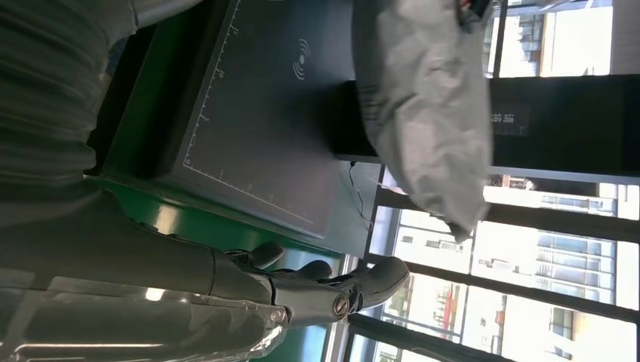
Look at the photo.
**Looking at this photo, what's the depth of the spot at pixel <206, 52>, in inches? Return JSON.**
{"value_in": 12.1}

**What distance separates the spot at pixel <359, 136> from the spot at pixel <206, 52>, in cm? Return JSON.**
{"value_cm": 33.1}

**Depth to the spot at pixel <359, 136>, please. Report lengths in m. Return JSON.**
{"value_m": 0.583}

